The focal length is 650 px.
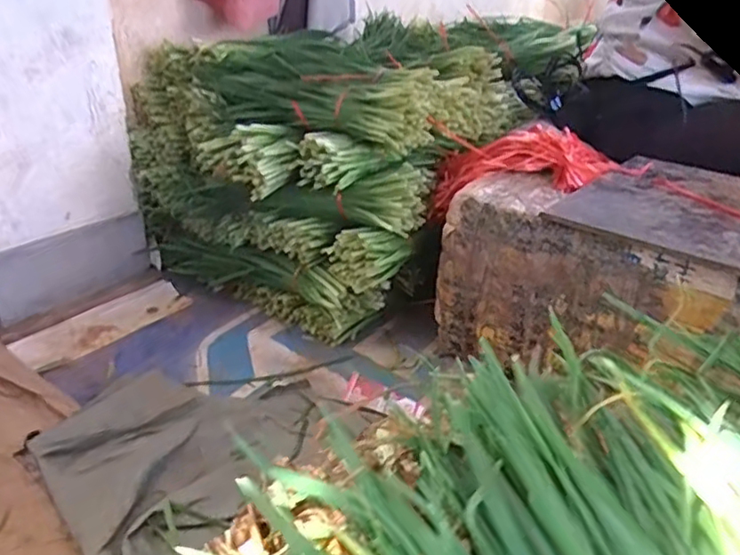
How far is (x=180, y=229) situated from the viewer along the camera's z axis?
1288mm

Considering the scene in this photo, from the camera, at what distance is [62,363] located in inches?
41.13

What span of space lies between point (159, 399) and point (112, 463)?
135 mm

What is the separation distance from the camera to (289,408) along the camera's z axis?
0.93 meters

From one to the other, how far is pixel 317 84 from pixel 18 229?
1.864 ft

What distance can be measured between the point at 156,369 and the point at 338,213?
0.39 metres

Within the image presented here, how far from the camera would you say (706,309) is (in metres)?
0.81

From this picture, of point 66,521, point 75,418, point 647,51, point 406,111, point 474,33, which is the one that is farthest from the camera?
point 474,33

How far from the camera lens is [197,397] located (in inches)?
37.40

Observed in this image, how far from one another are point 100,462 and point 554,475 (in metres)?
0.68

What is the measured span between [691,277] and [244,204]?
2.356 ft

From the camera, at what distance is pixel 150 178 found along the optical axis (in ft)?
4.32

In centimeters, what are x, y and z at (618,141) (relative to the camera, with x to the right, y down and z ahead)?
(47.8, -26.1, 124.2)

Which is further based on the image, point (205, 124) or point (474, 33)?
point (474, 33)

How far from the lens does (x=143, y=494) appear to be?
2.424ft

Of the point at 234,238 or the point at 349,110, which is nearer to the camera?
the point at 349,110

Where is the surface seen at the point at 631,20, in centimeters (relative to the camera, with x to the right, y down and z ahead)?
(49.2, -48.2, 121.1)

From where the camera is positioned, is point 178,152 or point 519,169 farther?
point 178,152

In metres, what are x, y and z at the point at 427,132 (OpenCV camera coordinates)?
(0.095, -0.240, 1.070)

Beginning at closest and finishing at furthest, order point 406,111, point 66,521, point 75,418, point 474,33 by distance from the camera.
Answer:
point 66,521 < point 75,418 < point 406,111 < point 474,33

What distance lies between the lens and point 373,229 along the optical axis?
40.53 inches

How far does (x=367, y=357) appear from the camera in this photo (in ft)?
3.56

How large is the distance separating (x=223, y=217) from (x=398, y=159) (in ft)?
1.19
